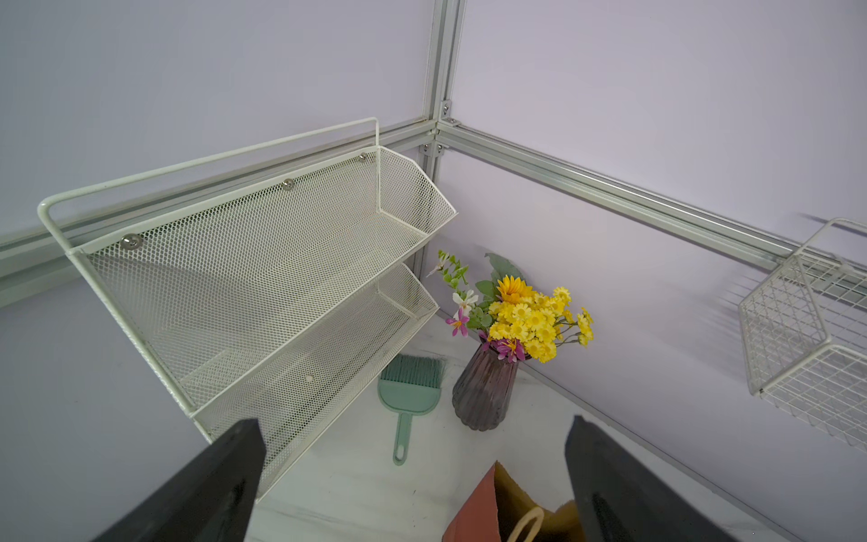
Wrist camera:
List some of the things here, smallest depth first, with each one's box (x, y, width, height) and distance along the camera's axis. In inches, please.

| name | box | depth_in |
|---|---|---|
| white mesh wall shelf | [39, 118, 417, 377] | 14.3 |
| yellow flower bouquet | [430, 251, 164, 112] | 15.0 |
| white wire basket | [194, 265, 244, 231] | 17.1 |
| purple ribbed vase | [452, 343, 66, 88] | 19.8 |
| green brush | [378, 354, 65, 112] | 23.3 |

